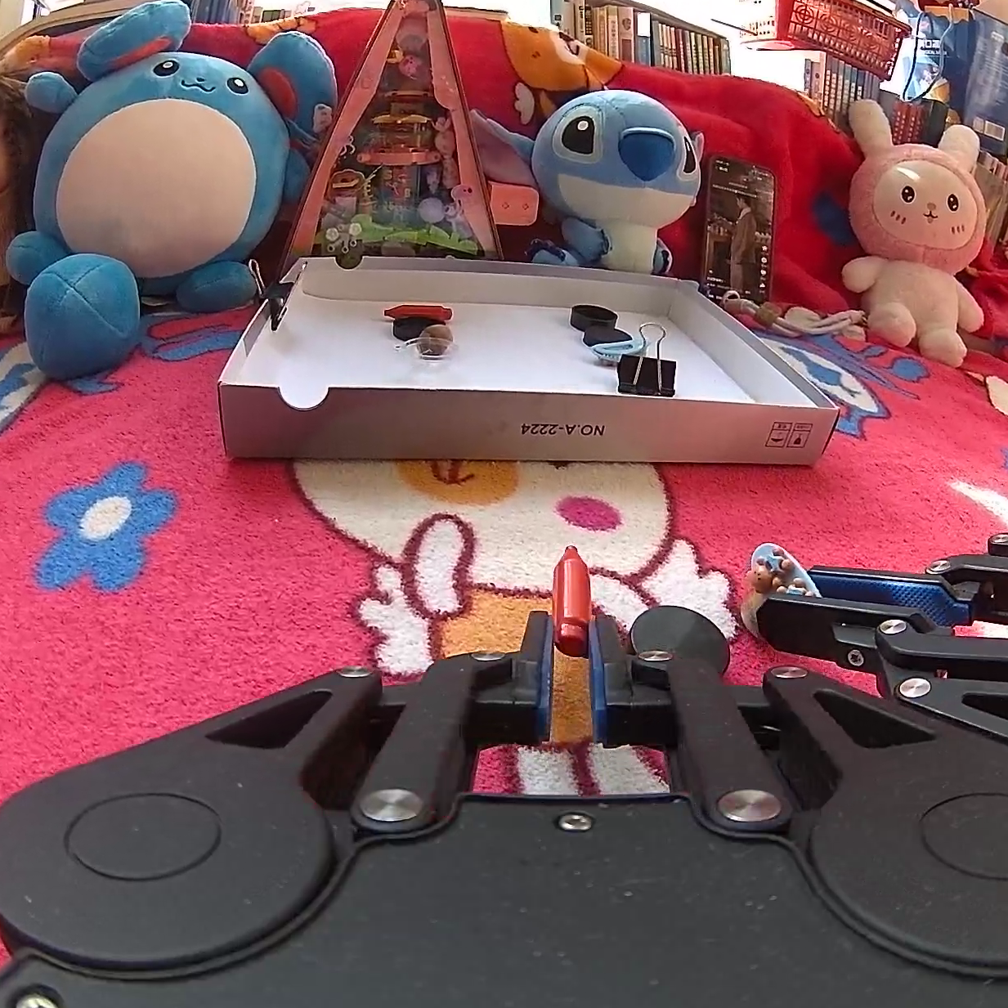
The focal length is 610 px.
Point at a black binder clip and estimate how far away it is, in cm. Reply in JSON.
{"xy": [634, 377], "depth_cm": 34.9}
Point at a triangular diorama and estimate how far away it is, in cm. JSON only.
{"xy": [398, 185], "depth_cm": 41.4}
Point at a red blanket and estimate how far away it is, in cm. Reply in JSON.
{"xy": [517, 70], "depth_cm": 46.7}
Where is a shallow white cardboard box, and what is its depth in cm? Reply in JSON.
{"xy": [489, 395], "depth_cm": 24.6}
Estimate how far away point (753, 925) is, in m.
0.04
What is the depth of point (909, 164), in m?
0.53
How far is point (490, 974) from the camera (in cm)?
3.7
